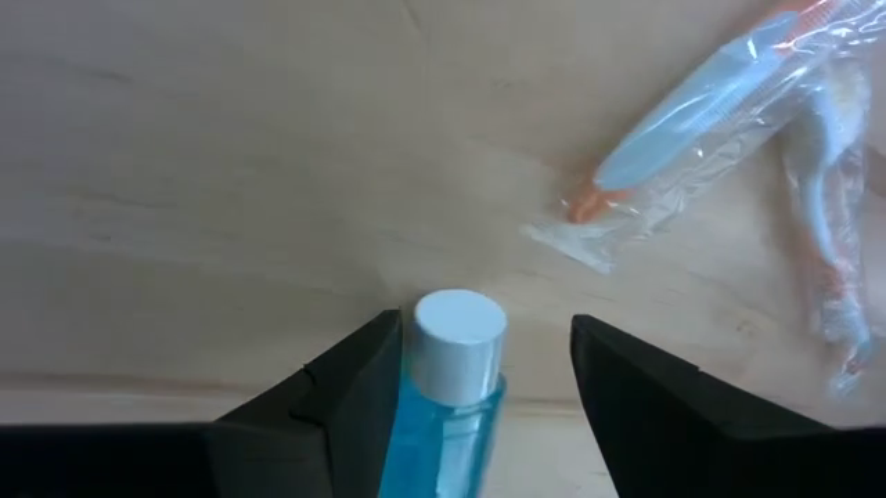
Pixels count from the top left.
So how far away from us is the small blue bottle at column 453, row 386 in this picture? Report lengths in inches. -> 4.3 inches
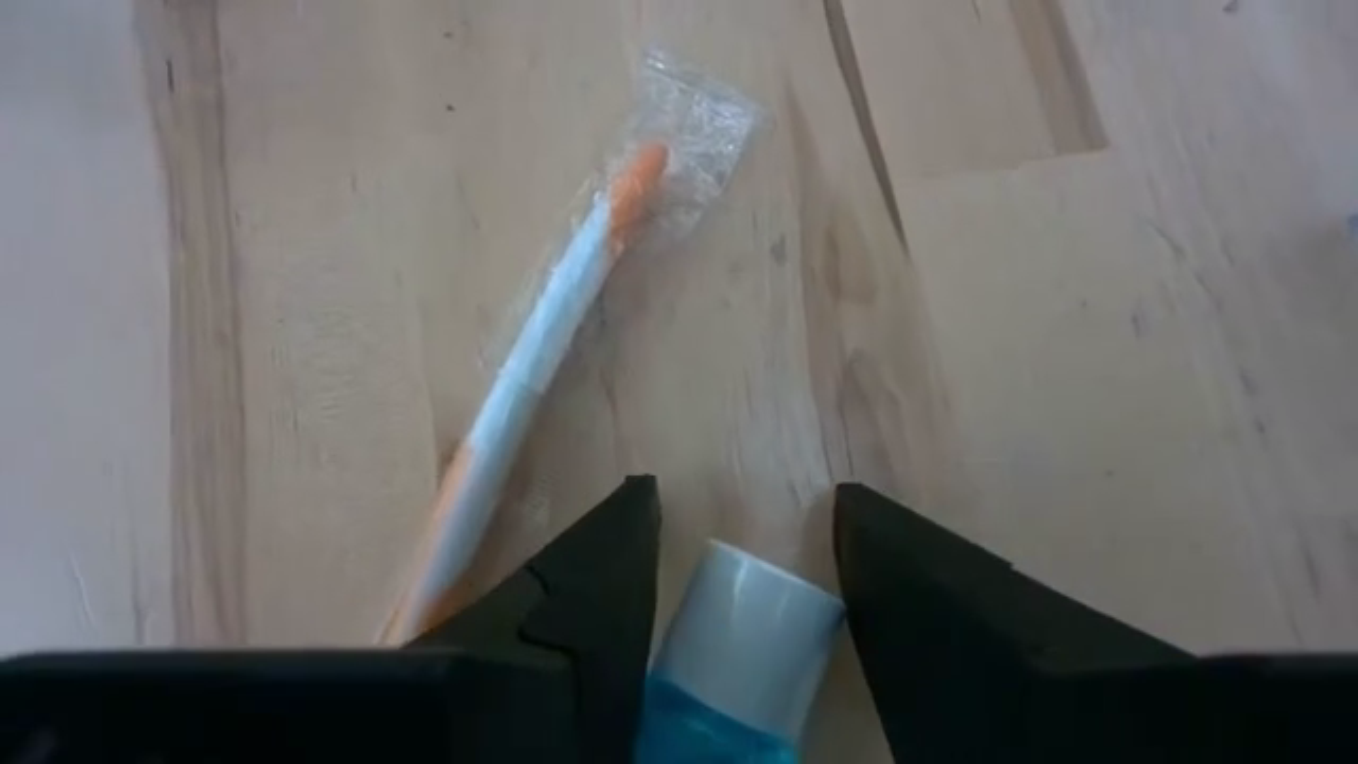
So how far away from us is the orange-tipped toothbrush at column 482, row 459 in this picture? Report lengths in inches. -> 4.2 inches
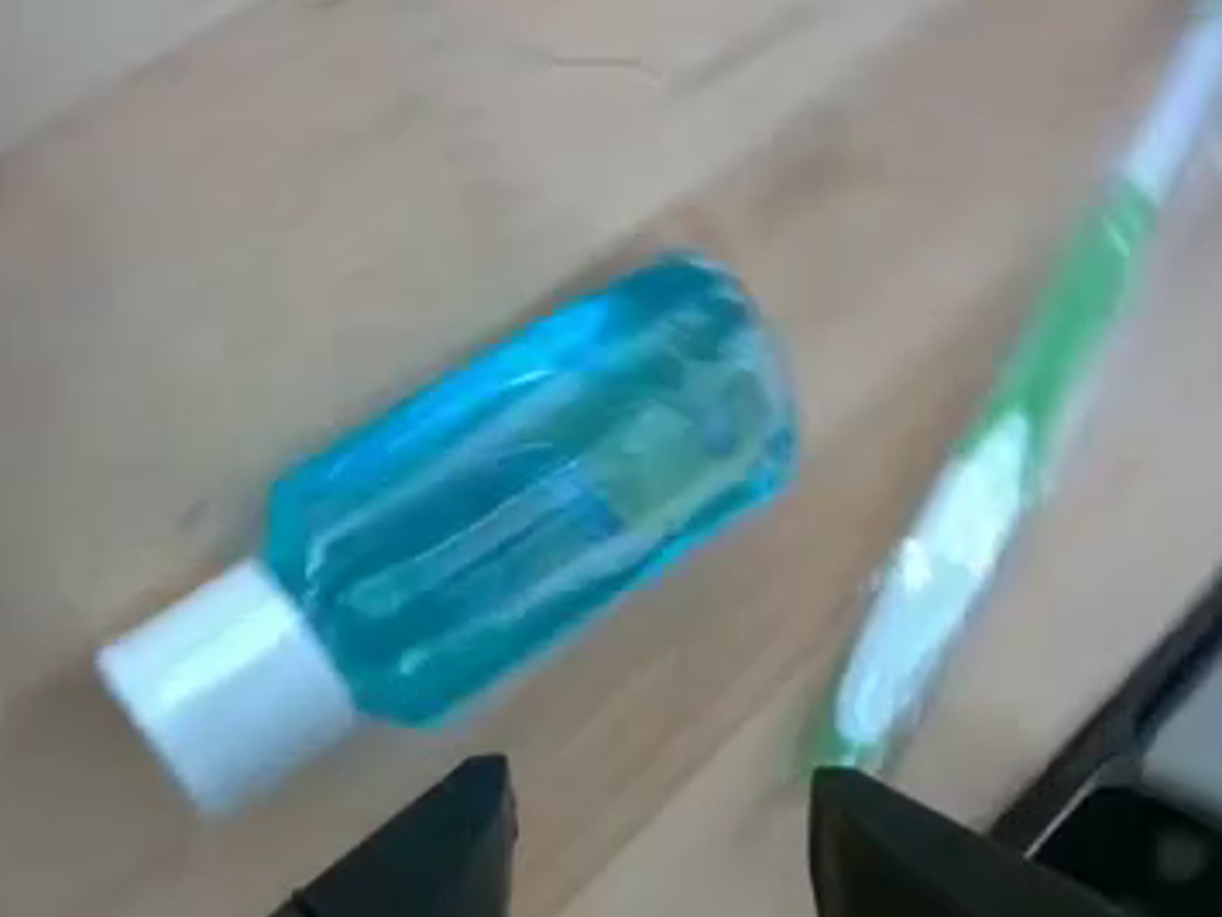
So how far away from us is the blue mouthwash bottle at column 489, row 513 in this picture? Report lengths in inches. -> 5.2 inches
